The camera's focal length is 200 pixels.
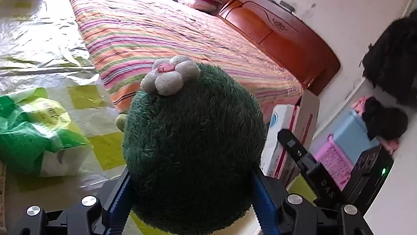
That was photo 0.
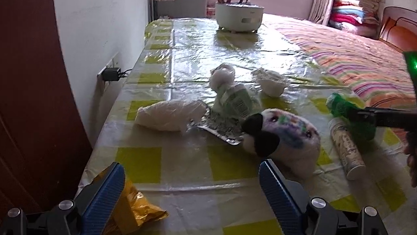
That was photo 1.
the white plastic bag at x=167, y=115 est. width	4 centimeters
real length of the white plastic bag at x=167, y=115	9 centimeters
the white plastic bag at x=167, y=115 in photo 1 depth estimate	25 centimeters
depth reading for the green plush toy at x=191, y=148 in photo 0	10 centimeters
